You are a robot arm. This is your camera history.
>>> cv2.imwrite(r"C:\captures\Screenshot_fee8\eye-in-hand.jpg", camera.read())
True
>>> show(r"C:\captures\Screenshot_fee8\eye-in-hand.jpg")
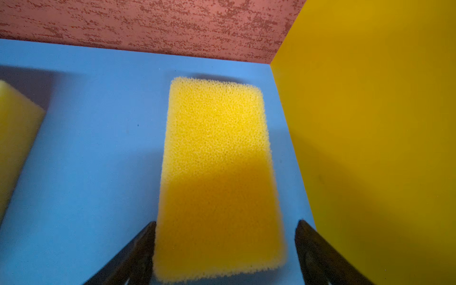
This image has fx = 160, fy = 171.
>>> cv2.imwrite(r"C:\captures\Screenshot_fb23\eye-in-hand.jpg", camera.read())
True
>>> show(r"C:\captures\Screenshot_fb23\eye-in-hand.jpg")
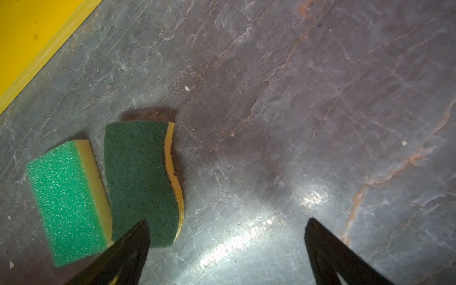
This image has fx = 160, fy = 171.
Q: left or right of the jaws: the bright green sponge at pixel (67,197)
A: Left!
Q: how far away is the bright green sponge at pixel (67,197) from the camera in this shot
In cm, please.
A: It's roughly 17.0 cm from the lens.
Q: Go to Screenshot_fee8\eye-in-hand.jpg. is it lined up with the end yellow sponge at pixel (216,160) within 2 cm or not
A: nope
